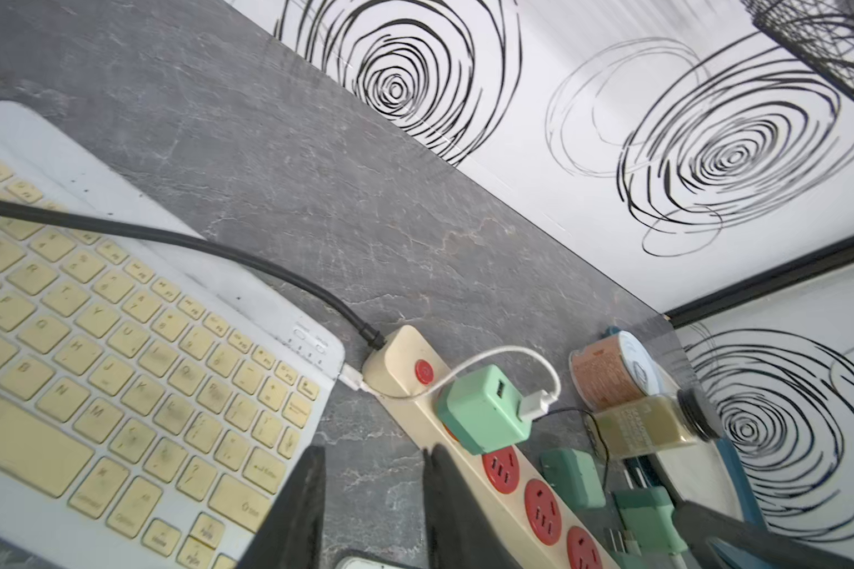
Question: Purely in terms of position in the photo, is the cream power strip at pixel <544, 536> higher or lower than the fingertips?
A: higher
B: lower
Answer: B

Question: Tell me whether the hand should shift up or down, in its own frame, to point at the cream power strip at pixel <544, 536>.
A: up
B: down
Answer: B

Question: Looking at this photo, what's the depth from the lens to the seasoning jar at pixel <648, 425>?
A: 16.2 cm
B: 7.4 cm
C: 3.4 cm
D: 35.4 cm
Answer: D

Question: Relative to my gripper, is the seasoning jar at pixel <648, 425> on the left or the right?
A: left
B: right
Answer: B

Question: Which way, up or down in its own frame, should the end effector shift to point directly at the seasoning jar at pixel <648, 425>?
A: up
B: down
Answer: B

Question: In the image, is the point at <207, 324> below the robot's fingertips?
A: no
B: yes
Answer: A

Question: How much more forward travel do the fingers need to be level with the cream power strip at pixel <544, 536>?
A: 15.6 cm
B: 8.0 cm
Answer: B

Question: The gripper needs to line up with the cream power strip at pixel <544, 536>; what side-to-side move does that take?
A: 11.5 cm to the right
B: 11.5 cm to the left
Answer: A

